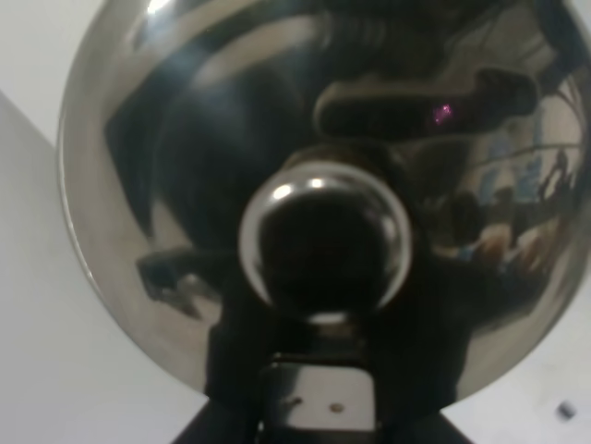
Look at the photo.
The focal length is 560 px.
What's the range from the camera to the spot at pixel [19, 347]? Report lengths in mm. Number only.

387

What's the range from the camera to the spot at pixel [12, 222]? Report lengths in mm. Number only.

390

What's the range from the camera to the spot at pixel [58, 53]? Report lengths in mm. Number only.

305

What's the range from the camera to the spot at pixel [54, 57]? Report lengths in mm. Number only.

309

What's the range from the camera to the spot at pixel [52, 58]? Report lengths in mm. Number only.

312

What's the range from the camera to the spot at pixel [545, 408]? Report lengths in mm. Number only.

283

